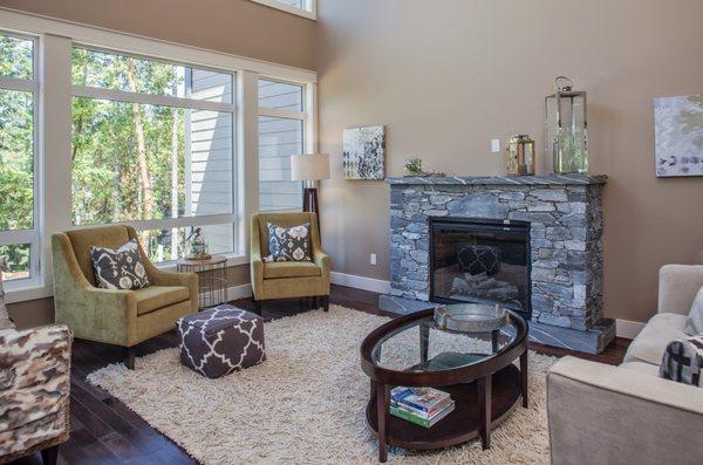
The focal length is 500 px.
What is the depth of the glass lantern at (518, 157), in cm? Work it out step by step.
Edges: (520, 134), (520, 175)
True size ≈ 34.6 cm
Size in pixels = 175 - 134 = 41 px
Distance from the camera = focal length * true size / size in pixels = 500 * 34.6 / 41 = 422.0 cm
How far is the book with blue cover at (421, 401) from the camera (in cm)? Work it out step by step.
Edges: (390, 393), (452, 402)
True size ≈ 31.2 cm
Size in pixels = sqrt((452 - 390)^2 + (402 - 393)^2) = 63 px
Distance from the camera = focal length * true size / size in pixels = 500 * 31.2 / 63 = 247.6 cm
